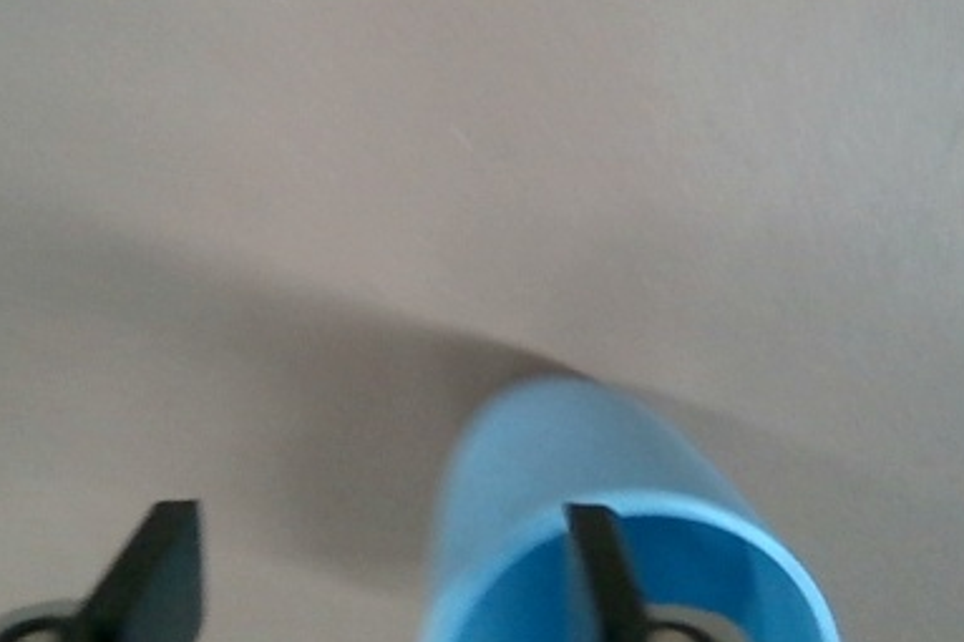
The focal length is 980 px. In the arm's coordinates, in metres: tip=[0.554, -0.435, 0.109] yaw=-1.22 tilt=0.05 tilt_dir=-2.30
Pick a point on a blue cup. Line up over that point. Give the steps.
Blue cup: pixel (560, 441)
Going straight down, the gripper lands at: (394, 399)
Error right in the image ≈ 0.036 m
Error up in the image ≈ 0.009 m, after correcting for the viewing angle (in raw pixels, the point is below the landing spot)
Image right, in the arm's axes = (cos(yaw), sin(yaw)) = (cos(-1.22), sin(-1.22)) = (0.344, -0.939)
Image up, in the arm's axes = (-sin(yaw), cos(yaw)) = (0.939, 0.344)
Move = error right × image right + error up × image up = 0.036 × (0.344, -0.939) + 0.009 × (0.939, 0.344) = (0.021, -0.031) m
Goal = tip + move = (0.554, -0.435) + (0.021, -0.031) = (0.575, -0.466) m
Distance to move = √(0.021² + (-0.031)²) = 0.037 m
Already lined up (within 0.02 m)? 0.037 ≥ 0.02, so no
